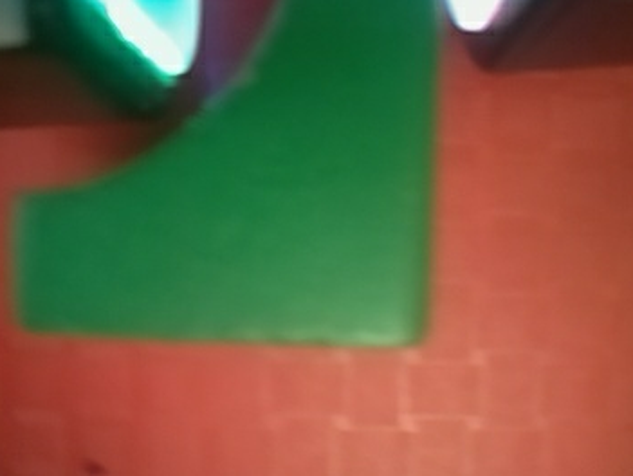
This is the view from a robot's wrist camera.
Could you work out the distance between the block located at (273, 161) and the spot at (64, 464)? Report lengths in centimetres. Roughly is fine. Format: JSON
{"result_cm": 4}

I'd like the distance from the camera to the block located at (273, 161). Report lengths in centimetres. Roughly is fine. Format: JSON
{"result_cm": 7}

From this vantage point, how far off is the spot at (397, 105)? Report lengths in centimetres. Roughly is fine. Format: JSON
{"result_cm": 7}

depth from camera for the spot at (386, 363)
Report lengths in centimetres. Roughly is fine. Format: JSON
{"result_cm": 7}

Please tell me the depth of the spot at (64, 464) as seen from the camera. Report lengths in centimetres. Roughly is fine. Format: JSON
{"result_cm": 7}

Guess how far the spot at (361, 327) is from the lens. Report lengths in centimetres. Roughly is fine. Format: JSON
{"result_cm": 7}

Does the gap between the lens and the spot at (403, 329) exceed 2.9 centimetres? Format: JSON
{"result": true}

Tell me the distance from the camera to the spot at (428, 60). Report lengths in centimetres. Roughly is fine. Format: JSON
{"result_cm": 7}

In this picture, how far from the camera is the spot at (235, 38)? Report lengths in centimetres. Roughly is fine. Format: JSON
{"result_cm": 7}

